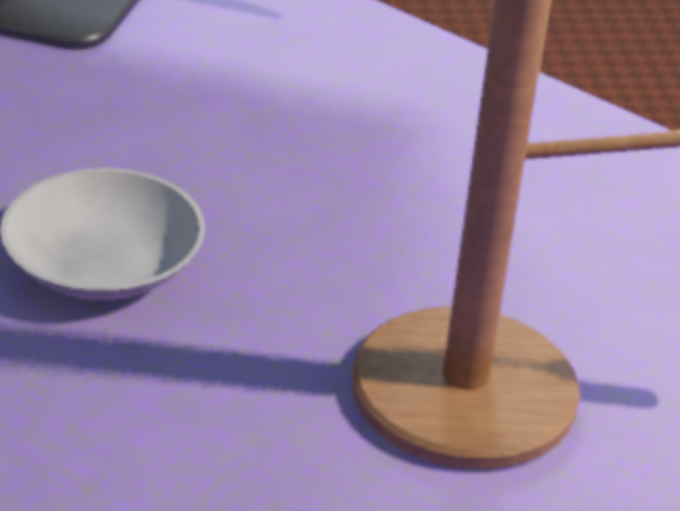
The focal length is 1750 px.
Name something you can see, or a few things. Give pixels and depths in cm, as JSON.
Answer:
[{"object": "bowl", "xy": [104, 231], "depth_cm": 104.5}]

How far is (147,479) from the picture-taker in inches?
35.04

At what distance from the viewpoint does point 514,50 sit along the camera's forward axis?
0.814 meters

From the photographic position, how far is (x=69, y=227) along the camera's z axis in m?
1.042

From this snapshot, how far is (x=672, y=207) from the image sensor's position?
1.114m

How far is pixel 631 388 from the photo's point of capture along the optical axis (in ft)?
3.195
